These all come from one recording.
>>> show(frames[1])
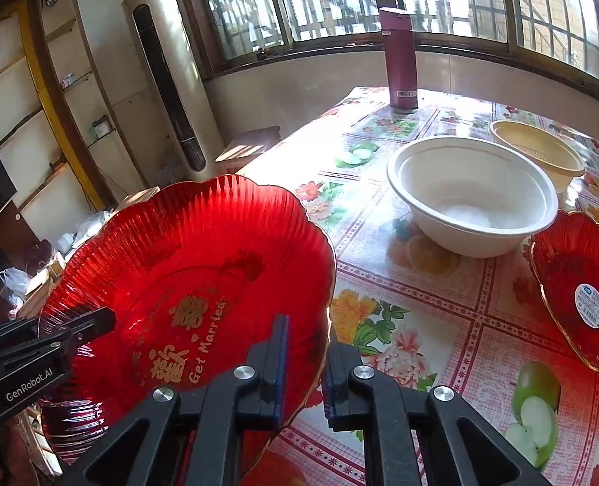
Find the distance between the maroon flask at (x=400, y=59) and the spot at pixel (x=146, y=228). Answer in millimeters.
519

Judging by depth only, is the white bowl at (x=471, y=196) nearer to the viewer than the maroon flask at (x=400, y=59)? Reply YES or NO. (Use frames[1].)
YES.

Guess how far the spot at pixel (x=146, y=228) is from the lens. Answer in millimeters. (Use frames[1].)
188

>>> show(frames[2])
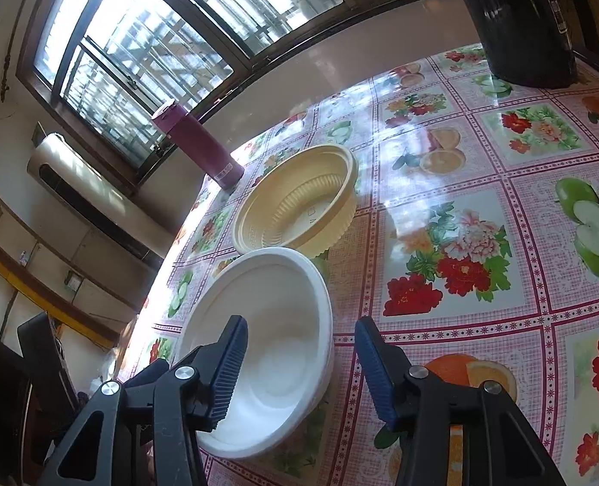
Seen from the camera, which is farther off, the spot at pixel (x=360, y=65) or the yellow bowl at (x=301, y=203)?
spot at pixel (x=360, y=65)

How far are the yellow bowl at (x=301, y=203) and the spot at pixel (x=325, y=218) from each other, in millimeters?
119

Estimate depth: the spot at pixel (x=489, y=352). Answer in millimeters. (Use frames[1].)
125

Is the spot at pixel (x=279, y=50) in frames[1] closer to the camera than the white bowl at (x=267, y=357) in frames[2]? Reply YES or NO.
NO.

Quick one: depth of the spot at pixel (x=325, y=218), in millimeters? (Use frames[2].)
194

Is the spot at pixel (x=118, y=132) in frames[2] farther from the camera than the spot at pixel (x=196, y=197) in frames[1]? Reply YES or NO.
YES.

